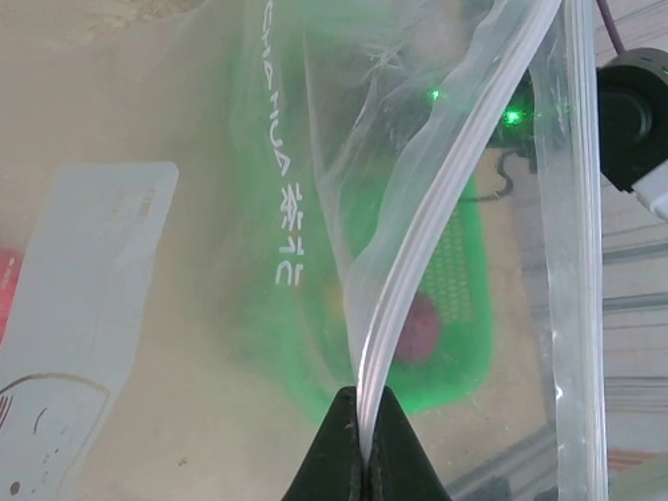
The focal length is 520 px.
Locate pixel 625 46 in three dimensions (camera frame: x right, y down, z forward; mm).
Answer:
(433, -303, 738)

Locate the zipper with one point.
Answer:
[461, 147]

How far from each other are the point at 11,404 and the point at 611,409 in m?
0.766

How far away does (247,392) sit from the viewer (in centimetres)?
41.6

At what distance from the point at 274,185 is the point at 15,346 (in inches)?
8.12

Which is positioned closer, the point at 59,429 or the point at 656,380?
the point at 59,429

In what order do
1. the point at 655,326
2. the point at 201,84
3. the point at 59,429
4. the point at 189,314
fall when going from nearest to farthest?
the point at 59,429, the point at 189,314, the point at 201,84, the point at 655,326

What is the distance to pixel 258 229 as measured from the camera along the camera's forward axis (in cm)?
42.1

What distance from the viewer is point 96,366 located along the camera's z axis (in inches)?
13.89

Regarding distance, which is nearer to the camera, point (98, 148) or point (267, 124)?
point (98, 148)

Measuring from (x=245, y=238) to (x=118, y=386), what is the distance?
141 millimetres

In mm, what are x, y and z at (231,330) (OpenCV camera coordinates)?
(-80, 63, 416)

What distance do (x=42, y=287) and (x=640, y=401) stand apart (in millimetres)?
768

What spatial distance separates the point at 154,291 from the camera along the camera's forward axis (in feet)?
1.270

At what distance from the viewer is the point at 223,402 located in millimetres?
407

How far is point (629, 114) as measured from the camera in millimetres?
274

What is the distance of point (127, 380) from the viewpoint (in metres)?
0.366

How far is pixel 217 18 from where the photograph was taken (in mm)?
458
